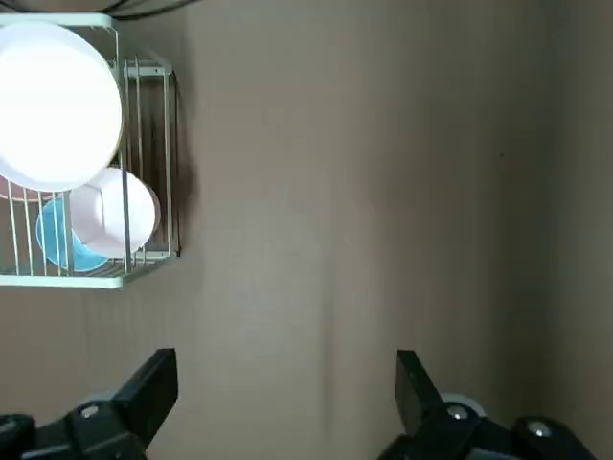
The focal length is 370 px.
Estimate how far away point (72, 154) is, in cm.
43.6
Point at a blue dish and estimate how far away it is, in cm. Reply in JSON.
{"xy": [86, 261], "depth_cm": 56.0}
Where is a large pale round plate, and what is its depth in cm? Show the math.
Pixel: (60, 96)
Endpoints: (61, 27), (61, 191)
Size in the image = 191 - 27 = 164 px
True size: about 17.9 cm
Distance from the camera = focal length * true size / size in the image = 370 * 17.9 / 164 = 40.4 cm
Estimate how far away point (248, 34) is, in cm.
57.8
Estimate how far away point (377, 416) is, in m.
0.639
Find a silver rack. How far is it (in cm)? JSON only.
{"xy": [144, 76], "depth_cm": 59.3}
